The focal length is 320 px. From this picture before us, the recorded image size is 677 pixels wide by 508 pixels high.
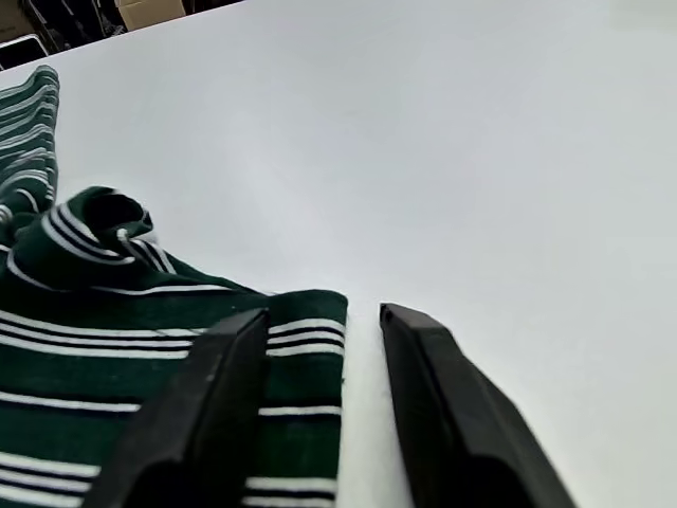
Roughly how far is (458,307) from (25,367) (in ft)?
0.464

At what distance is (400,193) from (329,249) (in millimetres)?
44

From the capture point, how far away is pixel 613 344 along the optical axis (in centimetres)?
9.6

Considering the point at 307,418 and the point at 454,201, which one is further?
the point at 454,201

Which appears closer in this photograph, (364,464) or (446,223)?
(364,464)

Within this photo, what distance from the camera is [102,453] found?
88 millimetres

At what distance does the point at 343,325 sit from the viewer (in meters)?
0.096

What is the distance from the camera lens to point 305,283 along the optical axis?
12.2 centimetres

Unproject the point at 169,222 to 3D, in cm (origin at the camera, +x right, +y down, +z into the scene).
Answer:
(-7.6, -2.4, 14.7)

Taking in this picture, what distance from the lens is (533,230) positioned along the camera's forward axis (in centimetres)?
12.5

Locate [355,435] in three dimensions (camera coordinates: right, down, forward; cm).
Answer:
(0.5, 4.4, 8.8)

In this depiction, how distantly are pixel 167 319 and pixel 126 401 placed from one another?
1.05 inches

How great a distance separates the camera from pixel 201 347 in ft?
0.239

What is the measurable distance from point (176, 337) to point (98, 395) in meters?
0.026

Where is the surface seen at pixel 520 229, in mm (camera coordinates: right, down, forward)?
(72, -18, 126)

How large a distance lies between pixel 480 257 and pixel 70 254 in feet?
0.472

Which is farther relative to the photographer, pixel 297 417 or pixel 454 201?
pixel 454 201

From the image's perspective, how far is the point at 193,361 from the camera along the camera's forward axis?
69 mm

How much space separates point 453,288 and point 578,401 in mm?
47

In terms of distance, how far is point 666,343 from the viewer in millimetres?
94

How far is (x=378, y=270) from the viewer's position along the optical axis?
0.122m
